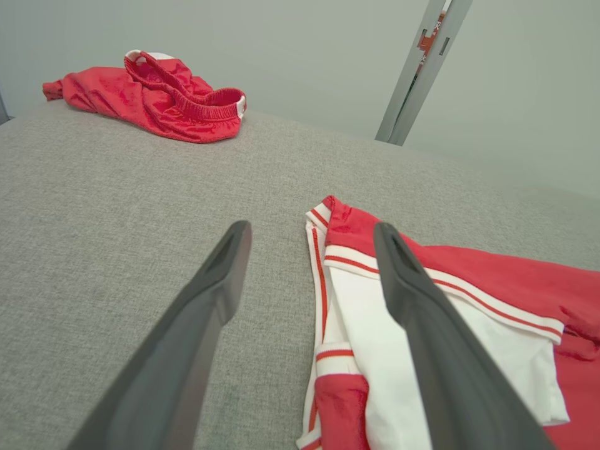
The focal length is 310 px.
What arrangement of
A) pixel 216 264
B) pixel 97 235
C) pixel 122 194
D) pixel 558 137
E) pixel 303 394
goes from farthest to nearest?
pixel 558 137 > pixel 122 194 > pixel 97 235 > pixel 303 394 > pixel 216 264

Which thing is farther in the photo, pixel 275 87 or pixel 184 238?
pixel 275 87

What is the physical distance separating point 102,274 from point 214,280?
15.1cm

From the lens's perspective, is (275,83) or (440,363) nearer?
(440,363)

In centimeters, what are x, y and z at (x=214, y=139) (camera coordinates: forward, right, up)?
(32.4, -9.1, 9.1)

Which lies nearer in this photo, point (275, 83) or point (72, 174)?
point (72, 174)

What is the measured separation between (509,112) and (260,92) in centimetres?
57.8

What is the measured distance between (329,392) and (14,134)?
365 millimetres

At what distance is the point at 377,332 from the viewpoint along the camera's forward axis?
183mm

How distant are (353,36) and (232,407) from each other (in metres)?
0.68

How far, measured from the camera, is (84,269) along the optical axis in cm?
19.1

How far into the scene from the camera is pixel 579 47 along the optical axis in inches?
23.12

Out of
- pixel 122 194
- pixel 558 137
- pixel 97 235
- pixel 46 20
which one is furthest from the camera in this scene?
pixel 558 137

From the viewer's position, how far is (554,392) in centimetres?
17.2

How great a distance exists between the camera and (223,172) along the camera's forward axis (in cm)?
28.8

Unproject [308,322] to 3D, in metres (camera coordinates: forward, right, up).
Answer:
(0.197, 0.005, -0.062)

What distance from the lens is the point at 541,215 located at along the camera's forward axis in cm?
37.1

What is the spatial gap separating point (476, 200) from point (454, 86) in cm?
43.5

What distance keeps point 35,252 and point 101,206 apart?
53 mm

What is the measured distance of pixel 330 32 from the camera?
0.61 m

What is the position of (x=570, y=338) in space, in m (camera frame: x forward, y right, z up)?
(0.208, 0.190, -0.080)

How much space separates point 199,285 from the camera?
0.08m

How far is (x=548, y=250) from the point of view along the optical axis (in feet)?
1.02
